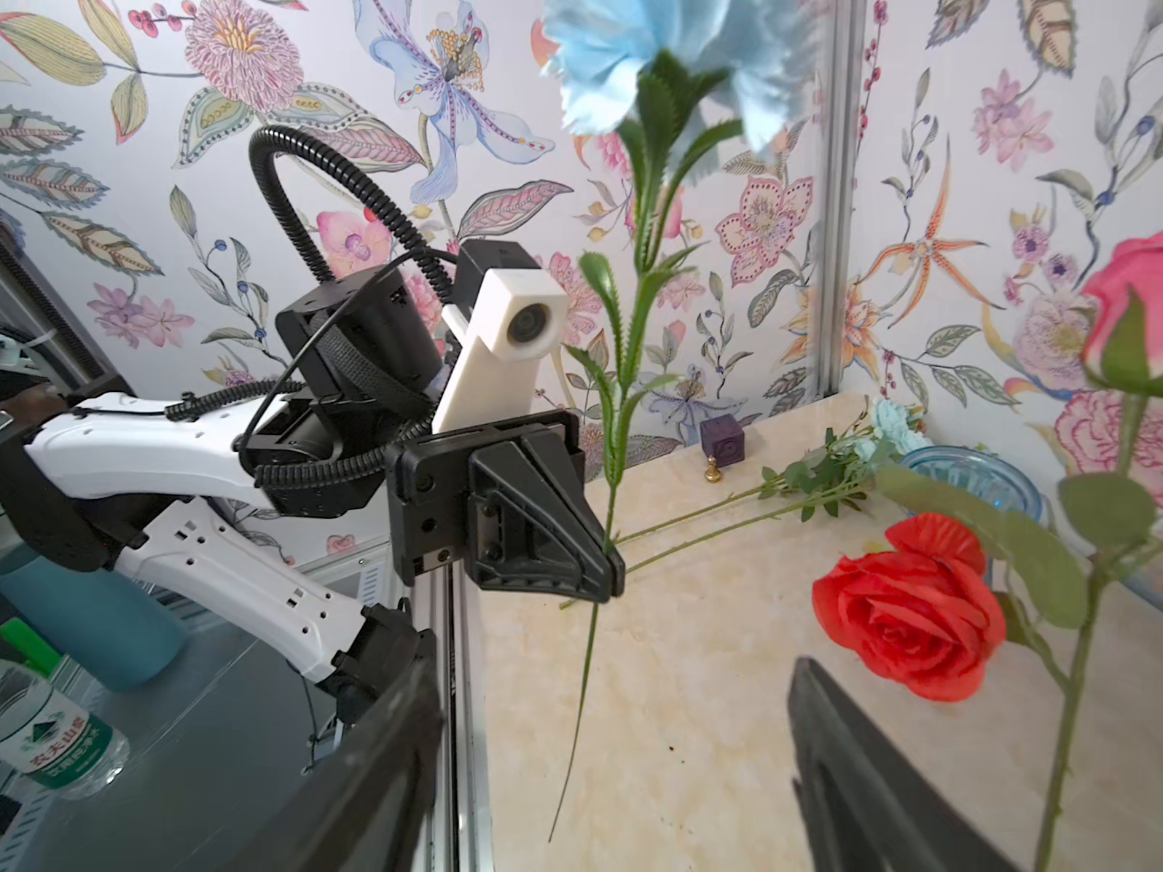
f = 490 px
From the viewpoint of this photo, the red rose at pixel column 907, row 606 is 235 mm away.
